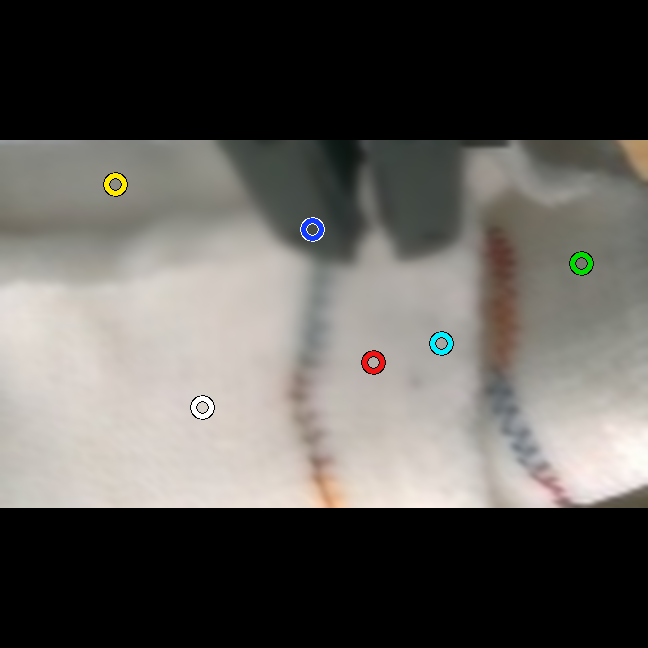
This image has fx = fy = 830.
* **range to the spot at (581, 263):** 13 cm.
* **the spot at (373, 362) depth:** 12 cm.
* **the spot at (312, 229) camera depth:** 10 cm.
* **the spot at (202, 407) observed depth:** 14 cm.
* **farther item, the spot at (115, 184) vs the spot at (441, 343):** The spot at (115, 184).
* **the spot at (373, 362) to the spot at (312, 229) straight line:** 3 cm.
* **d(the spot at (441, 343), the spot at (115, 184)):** 7 cm.
